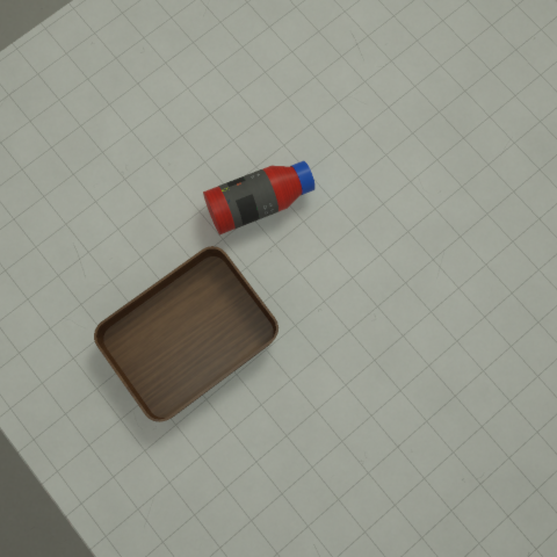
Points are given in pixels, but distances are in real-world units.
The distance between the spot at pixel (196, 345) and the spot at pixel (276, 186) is 16.5 centimetres.
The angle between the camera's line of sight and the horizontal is 79°.
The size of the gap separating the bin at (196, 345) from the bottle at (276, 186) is 1.6 centimetres.
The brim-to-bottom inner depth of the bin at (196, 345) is 3.3 centimetres.
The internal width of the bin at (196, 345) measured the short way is 10.0 centimetres.
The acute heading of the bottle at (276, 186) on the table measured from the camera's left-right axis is 23°.
